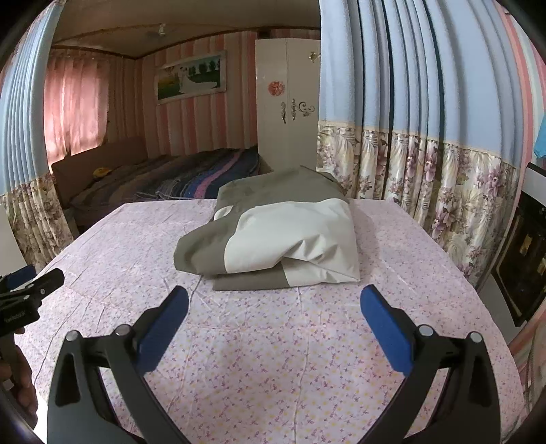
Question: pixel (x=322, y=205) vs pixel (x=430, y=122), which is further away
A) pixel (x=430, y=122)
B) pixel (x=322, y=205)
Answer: A

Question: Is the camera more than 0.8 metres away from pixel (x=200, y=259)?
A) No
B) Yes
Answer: A

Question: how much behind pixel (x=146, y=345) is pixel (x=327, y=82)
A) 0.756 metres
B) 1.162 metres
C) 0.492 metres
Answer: C

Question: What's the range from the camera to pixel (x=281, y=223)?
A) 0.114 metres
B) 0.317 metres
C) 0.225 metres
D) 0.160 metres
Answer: B

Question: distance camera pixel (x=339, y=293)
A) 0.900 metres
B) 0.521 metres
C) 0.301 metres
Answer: C

